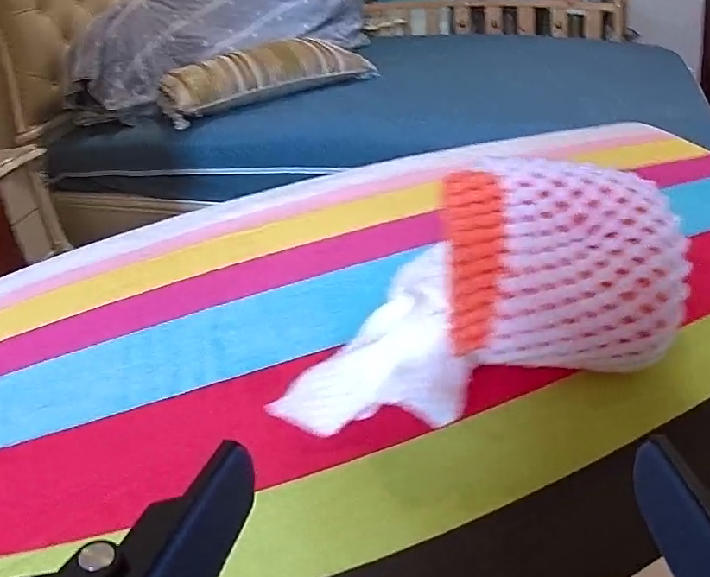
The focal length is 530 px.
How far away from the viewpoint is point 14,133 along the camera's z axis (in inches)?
61.53

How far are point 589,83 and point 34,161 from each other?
159.7cm

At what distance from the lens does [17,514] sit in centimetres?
18.6

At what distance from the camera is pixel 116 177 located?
143.6 centimetres

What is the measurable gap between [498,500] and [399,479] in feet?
0.12

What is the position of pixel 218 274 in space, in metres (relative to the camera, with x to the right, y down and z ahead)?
(-0.085, -0.009, 0.326)

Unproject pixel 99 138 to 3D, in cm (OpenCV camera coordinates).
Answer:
(-78.5, -44.7, 144.0)

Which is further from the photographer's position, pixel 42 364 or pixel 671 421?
pixel 42 364

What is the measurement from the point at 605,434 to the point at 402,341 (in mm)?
86

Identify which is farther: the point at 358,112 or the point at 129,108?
the point at 129,108

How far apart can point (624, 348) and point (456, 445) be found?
2.88 inches

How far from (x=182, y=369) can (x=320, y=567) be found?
0.13 metres

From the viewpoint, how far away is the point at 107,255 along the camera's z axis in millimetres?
377

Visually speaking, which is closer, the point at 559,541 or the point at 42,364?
the point at 559,541

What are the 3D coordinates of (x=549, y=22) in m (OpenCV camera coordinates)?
(1.122, -1.646, 2.806)

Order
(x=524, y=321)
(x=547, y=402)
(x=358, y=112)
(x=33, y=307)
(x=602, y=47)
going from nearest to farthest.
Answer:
(x=524, y=321), (x=547, y=402), (x=33, y=307), (x=358, y=112), (x=602, y=47)

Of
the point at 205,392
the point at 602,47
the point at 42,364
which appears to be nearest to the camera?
the point at 205,392

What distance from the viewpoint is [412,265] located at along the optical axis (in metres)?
0.23

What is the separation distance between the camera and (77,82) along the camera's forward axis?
145.2cm

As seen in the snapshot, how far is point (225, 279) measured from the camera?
12.62 inches

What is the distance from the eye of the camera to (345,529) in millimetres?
168

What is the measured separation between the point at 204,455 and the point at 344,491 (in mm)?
63

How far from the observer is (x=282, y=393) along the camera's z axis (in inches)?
9.05
